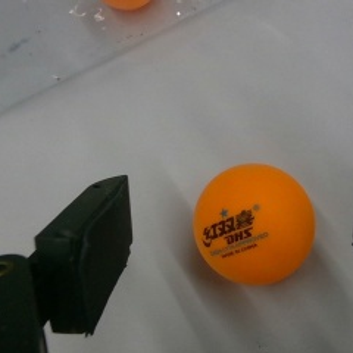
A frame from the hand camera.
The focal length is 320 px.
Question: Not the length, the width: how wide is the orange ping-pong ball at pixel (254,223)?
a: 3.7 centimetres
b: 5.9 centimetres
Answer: a

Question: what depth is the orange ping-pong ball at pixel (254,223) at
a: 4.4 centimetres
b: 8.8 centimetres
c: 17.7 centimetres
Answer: b

